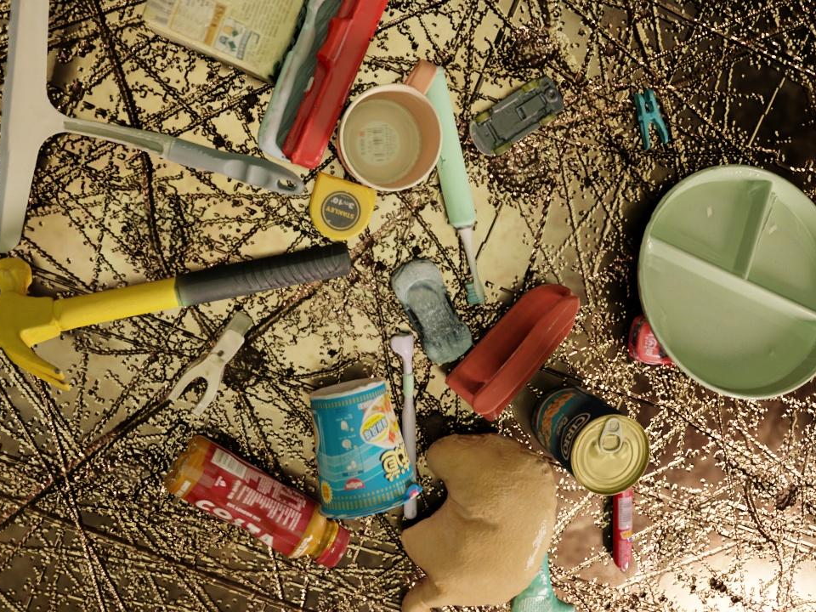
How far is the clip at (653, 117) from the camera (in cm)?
75.0
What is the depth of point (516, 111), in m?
0.699
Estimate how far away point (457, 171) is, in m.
0.711
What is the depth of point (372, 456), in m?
0.670
